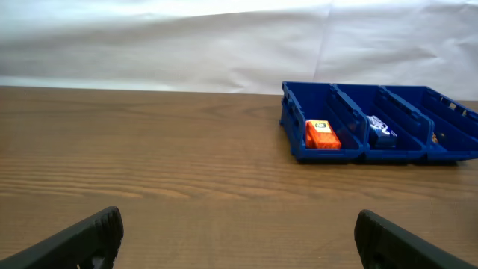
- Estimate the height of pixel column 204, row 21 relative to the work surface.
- 6.5 in
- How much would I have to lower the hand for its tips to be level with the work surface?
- 6.4 in
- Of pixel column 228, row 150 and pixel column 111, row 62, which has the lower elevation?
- pixel column 228, row 150
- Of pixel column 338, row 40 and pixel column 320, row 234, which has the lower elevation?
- pixel column 320, row 234
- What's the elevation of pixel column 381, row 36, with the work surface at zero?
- 6.0 in
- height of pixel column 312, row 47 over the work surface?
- 4.9 in
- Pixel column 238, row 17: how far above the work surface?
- 7.0 in
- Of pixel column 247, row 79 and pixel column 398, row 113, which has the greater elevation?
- pixel column 398, row 113
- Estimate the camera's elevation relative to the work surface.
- 9.6 in
